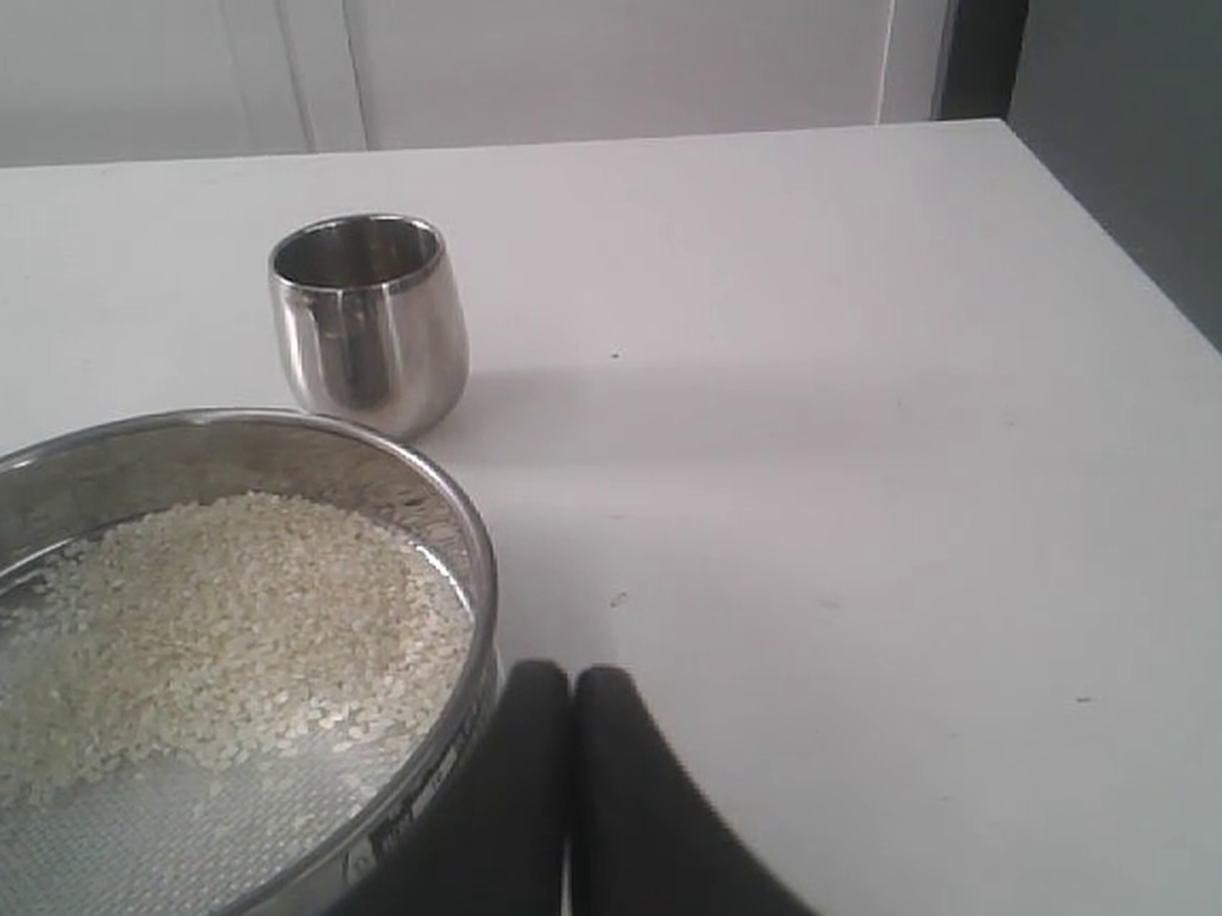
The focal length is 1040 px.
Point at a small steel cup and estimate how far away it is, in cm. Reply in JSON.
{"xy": [349, 360], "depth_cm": 40.0}
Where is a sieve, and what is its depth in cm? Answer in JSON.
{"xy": [103, 902], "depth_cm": 27.9}
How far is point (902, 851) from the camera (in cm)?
27.7
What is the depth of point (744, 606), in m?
0.351
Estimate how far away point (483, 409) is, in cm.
45.7
